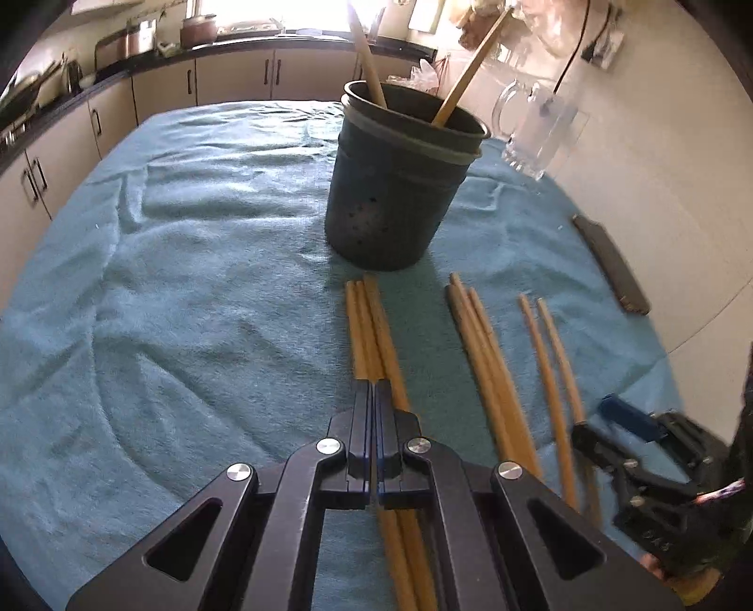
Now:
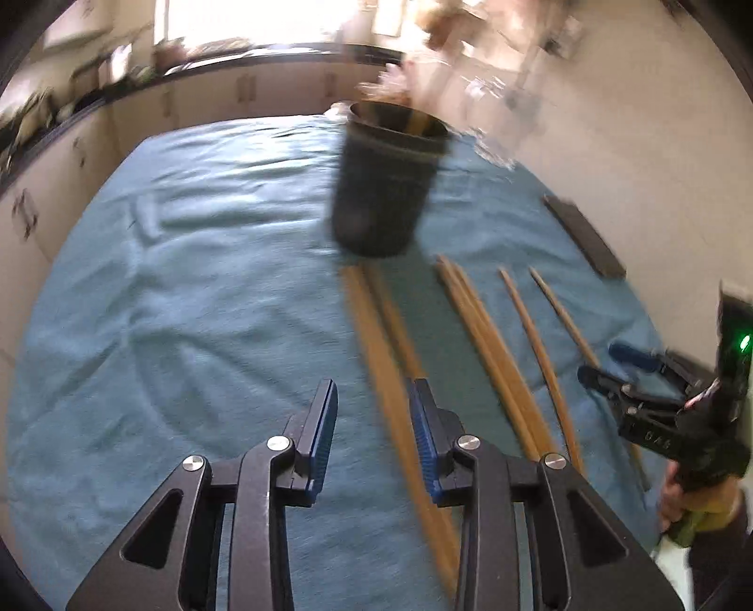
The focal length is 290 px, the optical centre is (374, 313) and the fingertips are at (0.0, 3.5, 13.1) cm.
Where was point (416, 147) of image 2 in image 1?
[435, 141]
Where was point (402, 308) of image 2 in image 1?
[400, 337]
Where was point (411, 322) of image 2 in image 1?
[409, 356]
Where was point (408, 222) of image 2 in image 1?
[420, 229]
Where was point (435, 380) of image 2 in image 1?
[429, 428]
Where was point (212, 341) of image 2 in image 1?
[172, 356]
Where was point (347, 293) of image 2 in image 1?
[334, 313]
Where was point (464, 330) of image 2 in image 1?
[469, 370]
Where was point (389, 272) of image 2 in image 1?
[391, 290]
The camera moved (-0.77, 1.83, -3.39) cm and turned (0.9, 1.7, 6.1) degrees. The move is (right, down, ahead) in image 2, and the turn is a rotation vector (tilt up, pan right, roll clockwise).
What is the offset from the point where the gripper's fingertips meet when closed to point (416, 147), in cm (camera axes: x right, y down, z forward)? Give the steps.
Same point in image 1: (435, 141)
Lens distortion: too large to triangulate
Depth ≈ 14.7 cm
Right of the camera ≈ 2.4 cm
Down from the camera ≈ -9.6 cm
Offset = (right, down, depth) - fingertips = (2.4, -9.6, 14.7) - (0.0, 3.5, 13.1) = (2.4, -13.1, 1.6) cm
Between the fingers? no
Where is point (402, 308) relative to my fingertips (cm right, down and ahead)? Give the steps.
Same point in image 1: (400, 337)
Lens distortion: small
Corrected for the turn = (400, 337) rotated by (-0.9, -1.7, -6.1) degrees = (394, 339)
Shift in y = 339 - 308 = 31 px
Pixels from centre = 339 - 313 = 26 px
Depth = (focal length × move down - pixels from centre × move ahead) / shift = (290 × 1.83 - 26 × (-3.39)) / 31 = (530.7 - (-88.14)) / 31 = 618.84 / 31 = 20.0 cm
Right of the camera = (x - centre x) × depth / focal length = (402 - 374) × 20.0 / 290 = 1.9 cm
Down from the camera = (y - centre y) × depth / focal length = (308 - 313) × 20.0 / 290 = -0.3 cm
Offset = (right, down, depth) - fingertips = (1.9, -0.3, 20.0) - (0.0, 3.5, 13.1) = (1.9, -3.8, 6.9) cm
Between the fingers? no
